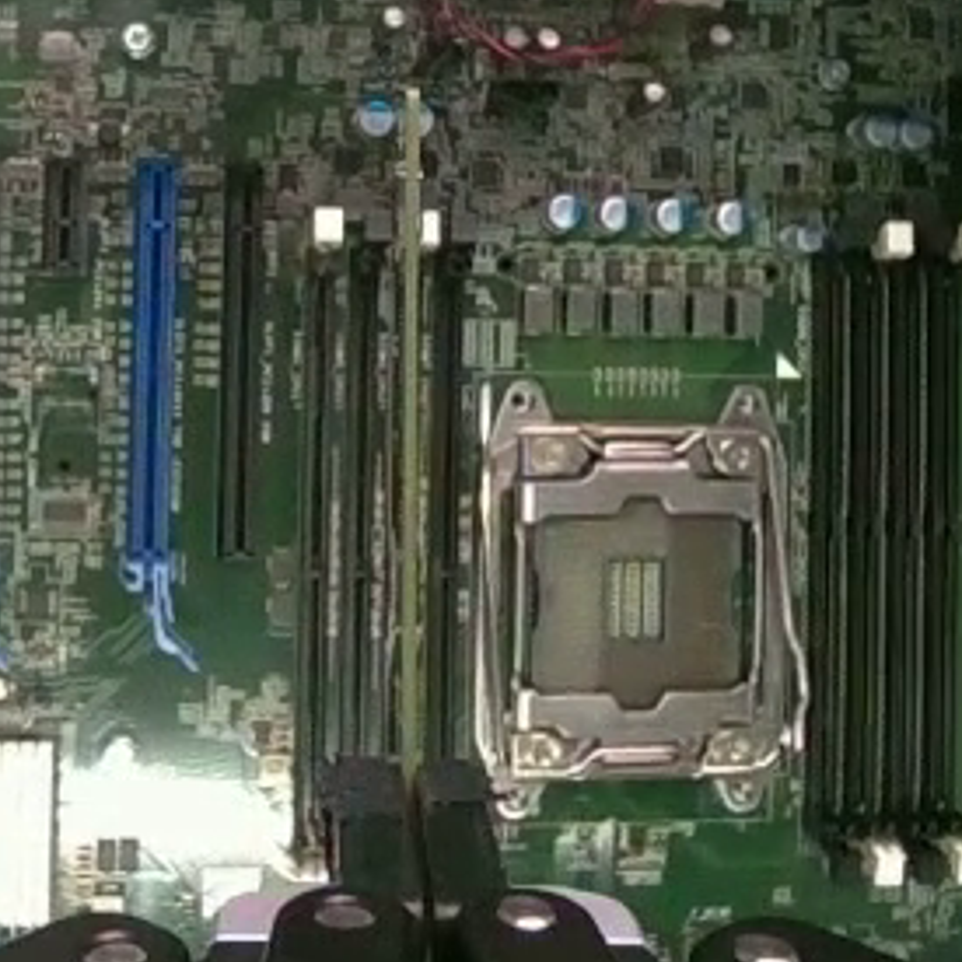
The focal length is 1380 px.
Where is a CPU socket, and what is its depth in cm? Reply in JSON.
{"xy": [634, 599], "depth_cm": 32.5}
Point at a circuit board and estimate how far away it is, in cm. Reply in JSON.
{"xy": [106, 575], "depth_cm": 31.4}
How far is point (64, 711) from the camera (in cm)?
31.1
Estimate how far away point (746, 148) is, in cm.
33.5
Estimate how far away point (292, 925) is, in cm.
9.9
